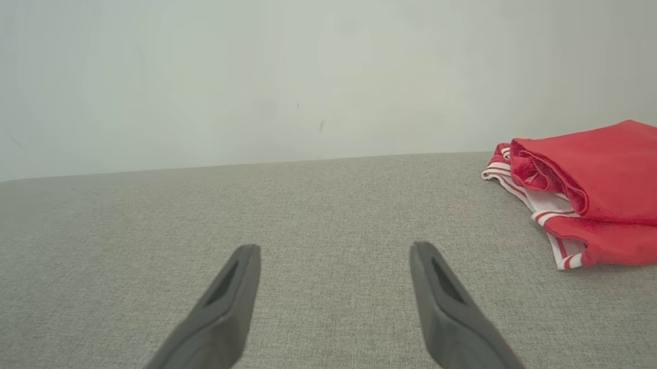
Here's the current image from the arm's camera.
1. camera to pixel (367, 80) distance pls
23.3 inches
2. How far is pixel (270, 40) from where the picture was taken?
23.4 inches
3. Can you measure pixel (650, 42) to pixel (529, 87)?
6.3 inches
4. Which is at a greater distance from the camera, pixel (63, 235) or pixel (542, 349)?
pixel (63, 235)
